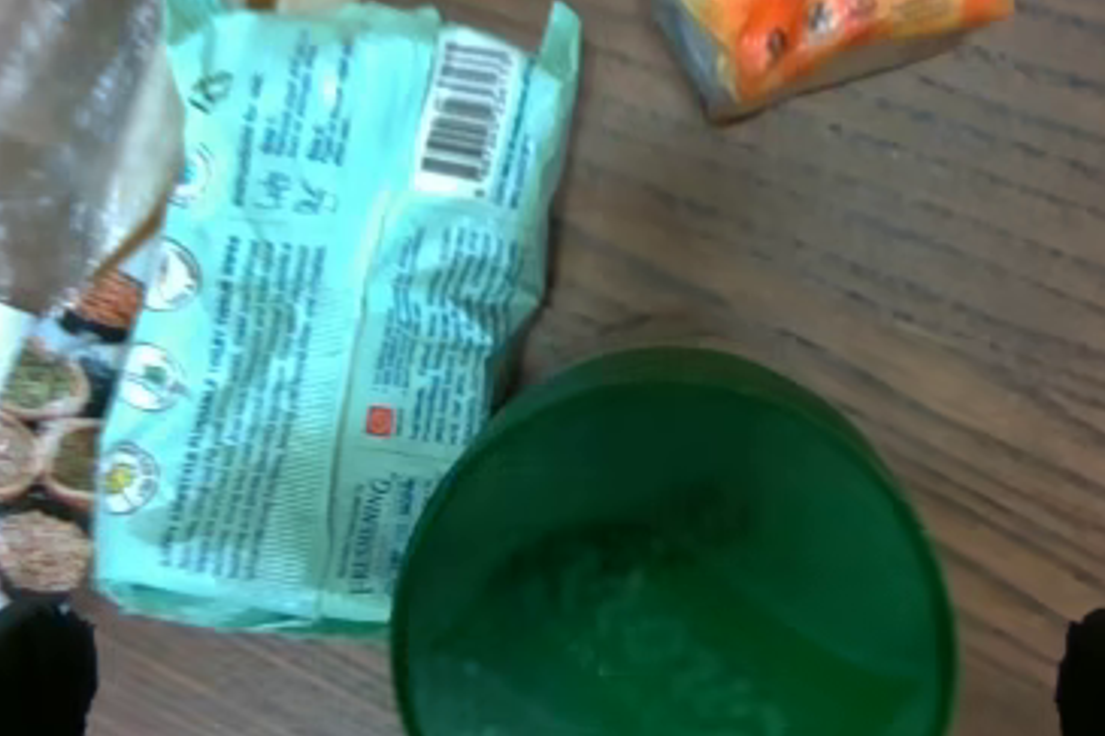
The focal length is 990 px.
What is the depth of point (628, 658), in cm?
11.4
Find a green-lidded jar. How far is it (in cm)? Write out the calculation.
Location: (679, 652)
Opposite edges: (398, 596), (946, 596)
Size in pixels = 946 − 398 = 548 px
Physical size ≈ 6.3 cm
Depth = focal length × physical size / size in pixels = 990 × 6.3 / 548 = 11.4 cm
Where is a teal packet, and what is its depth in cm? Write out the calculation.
Location: (343, 295)
Opposite edges: (281, 627), (377, 8)
Size in pixels = √((377 − 281)² + (627 − 8)²) = 626 px
Physical size ≈ 11.3 cm
Depth = focal length × physical size / size in pixels = 990 × 11.3 / 626 = 17.9 cm
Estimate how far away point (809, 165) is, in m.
0.192
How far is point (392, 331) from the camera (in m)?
0.180
